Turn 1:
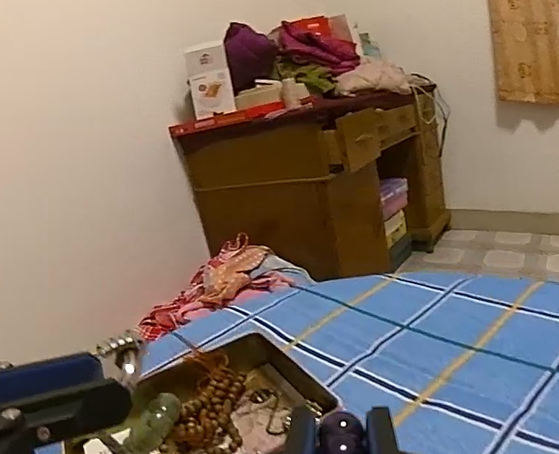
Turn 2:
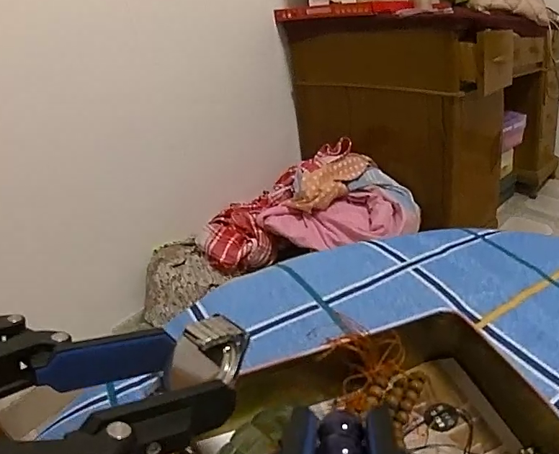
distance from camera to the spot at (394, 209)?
Along the camera's viewing axis, the spot at (394, 209) is 1.13 m out.
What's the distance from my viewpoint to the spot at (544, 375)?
Looking through the camera, the spot at (544, 375) is about 0.21 m away.
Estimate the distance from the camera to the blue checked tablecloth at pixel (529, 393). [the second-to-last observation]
From the lens, the blue checked tablecloth at pixel (529, 393) is about 0.27 m away.
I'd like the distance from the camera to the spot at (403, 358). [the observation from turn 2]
From the lens, the spot at (403, 358) is about 0.22 m away.
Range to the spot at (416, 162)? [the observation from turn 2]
The spot at (416, 162) sits 1.17 m from the camera.
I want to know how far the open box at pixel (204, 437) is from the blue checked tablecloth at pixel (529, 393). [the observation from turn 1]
The distance from the open box at pixel (204, 437) to the blue checked tablecloth at pixel (529, 393) is 0.25 m.
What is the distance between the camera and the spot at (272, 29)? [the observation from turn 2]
The spot at (272, 29) appears at a camera distance of 1.28 m.
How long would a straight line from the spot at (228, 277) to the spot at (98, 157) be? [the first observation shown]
The spot at (98, 157) lies at a distance from the spot at (228, 277) of about 0.56 m.
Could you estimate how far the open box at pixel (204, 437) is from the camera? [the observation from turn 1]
From the look of it, the open box at pixel (204, 437) is 0.31 m from the camera.
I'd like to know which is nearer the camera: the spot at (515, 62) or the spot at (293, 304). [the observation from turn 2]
Of the two, the spot at (515, 62) and the spot at (293, 304), the one nearest the camera is the spot at (293, 304).
